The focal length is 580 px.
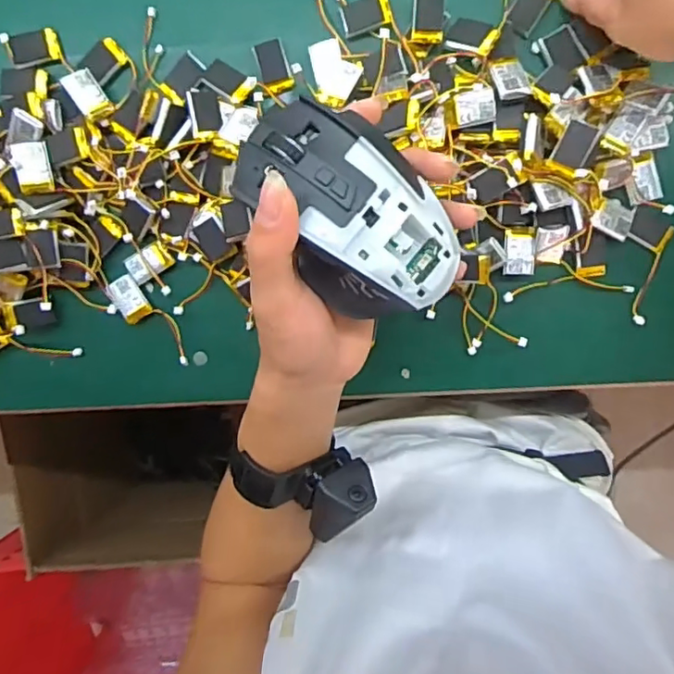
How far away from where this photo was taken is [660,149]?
39.1cm

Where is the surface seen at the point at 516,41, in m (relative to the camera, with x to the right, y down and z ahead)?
(0.116, -0.192, 0.377)

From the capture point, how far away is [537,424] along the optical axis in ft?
1.706

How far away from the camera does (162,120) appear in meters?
0.388

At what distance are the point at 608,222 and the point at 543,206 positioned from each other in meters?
0.050

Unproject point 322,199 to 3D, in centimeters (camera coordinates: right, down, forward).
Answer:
(-0.6, -6.1, 25.7)

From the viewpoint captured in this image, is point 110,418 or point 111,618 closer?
point 110,418

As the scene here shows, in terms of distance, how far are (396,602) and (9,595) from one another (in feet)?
3.278

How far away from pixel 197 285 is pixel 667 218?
12.72 inches

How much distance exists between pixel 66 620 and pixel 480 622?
115.7cm

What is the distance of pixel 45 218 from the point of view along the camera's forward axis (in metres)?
0.397

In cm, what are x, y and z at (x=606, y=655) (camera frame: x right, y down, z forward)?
(13.1, 15.4, 28.1)

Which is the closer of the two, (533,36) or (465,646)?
(465,646)

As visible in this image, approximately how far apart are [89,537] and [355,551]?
1.884 feet

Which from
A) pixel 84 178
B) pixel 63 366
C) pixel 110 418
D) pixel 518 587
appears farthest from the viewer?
pixel 110 418

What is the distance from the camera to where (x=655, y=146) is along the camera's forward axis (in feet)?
1.245

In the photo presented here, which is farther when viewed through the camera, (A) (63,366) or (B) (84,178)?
(A) (63,366)

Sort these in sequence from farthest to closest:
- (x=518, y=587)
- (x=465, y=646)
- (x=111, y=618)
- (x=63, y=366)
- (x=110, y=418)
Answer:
(x=111, y=618)
(x=110, y=418)
(x=63, y=366)
(x=518, y=587)
(x=465, y=646)

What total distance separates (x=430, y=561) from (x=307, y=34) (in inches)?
14.59

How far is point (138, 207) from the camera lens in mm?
399

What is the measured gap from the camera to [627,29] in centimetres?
31.9

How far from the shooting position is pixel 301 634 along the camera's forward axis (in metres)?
0.337

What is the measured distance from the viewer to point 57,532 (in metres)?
0.816
